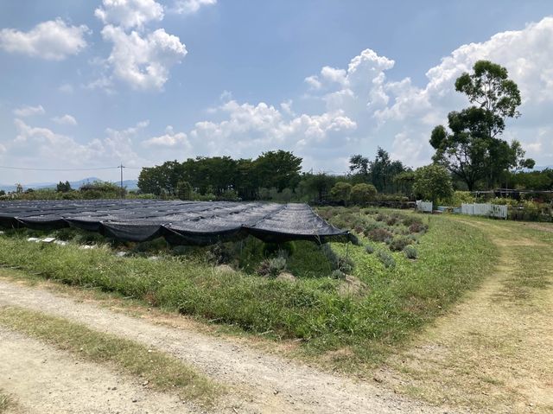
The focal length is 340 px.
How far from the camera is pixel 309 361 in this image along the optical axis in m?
4.18

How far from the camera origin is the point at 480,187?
45.6m

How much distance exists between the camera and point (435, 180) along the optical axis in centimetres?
3300

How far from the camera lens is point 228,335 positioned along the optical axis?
16.0 feet

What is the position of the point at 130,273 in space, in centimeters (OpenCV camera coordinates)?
(-301, 137, 707)

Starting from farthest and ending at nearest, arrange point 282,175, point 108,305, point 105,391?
point 282,175 > point 108,305 > point 105,391

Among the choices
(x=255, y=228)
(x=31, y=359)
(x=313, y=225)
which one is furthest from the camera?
(x=313, y=225)

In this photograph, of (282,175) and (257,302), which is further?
(282,175)

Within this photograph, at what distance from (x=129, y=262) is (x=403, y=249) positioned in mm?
9121

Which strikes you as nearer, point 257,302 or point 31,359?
point 31,359

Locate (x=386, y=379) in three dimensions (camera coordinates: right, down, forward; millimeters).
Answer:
(1207, 1894, 3775)

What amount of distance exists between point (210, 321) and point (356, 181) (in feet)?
174

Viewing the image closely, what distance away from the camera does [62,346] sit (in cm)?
432

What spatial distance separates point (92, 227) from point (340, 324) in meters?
8.83

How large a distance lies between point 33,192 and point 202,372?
41.3m

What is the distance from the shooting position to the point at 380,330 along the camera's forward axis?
196 inches

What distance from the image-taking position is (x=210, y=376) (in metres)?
3.72

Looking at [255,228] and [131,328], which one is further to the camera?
[255,228]

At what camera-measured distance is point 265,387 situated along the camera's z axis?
3.57 metres

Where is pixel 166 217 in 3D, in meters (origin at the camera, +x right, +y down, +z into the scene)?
(-4.33, 0.41, 13.55)

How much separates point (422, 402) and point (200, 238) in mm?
6947

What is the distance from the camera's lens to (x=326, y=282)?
708 centimetres

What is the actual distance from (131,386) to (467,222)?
23303mm
